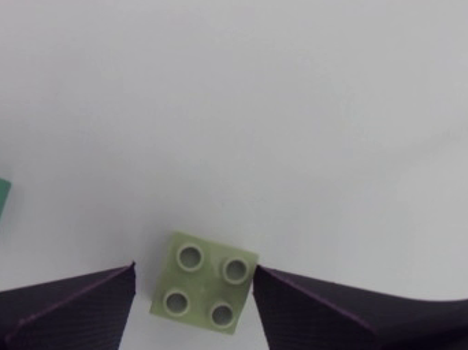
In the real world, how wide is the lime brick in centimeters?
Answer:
3
